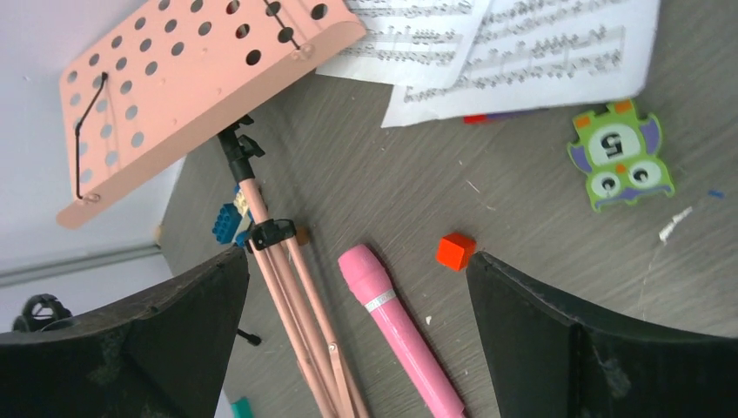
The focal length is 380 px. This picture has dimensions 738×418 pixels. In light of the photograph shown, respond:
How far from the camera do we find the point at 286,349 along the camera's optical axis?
599 millimetres

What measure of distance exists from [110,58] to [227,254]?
1.685ft

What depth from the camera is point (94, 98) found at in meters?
0.462

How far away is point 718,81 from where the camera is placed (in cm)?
22.8

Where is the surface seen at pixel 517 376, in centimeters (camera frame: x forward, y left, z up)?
(10.3, -4.2, -4.5)

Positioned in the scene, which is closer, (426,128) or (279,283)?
(426,128)

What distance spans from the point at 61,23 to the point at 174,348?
58.6 centimetres

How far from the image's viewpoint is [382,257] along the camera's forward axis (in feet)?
1.423

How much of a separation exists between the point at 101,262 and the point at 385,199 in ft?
2.623

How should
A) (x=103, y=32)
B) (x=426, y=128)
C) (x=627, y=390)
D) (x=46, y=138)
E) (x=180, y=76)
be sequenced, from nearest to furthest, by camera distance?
(x=627, y=390), (x=426, y=128), (x=180, y=76), (x=103, y=32), (x=46, y=138)

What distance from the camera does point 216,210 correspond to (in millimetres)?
691

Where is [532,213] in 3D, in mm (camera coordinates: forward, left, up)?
(314, -140, 0)

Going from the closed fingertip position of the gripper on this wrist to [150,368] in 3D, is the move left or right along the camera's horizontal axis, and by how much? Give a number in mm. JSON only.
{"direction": "left", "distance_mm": 44}

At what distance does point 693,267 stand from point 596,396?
0.828 feet

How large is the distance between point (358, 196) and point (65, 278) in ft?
2.563

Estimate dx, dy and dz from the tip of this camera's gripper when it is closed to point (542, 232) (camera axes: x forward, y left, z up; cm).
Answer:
(16.2, -15.1, 0.3)

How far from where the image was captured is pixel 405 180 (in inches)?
15.58

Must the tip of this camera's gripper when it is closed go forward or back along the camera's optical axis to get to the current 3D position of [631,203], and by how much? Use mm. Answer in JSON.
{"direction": "forward", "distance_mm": 102}

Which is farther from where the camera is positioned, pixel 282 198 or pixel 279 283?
pixel 282 198

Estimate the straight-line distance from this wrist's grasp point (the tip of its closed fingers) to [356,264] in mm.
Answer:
261

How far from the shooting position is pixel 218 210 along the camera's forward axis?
2.254 feet

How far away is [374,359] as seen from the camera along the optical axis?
0.468 meters

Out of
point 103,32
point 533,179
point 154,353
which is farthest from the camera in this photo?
point 103,32

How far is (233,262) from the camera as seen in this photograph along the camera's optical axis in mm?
135

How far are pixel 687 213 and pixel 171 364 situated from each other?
0.306 m

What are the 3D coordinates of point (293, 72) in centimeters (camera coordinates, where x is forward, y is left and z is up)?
(36.8, 6.9, 13.8)

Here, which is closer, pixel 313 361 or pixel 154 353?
pixel 154 353
